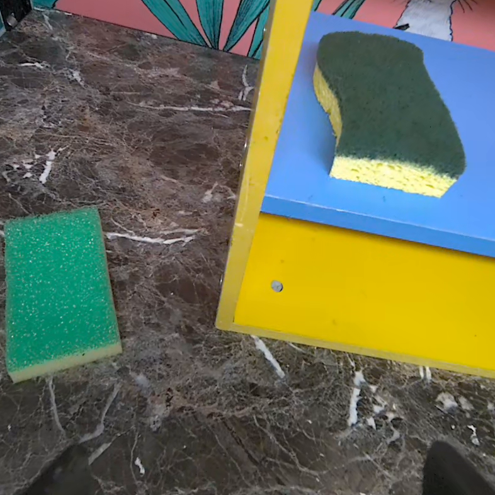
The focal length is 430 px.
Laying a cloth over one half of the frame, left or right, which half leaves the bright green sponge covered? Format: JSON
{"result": "left"}
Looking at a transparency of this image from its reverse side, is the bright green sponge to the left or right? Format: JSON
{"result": "right"}
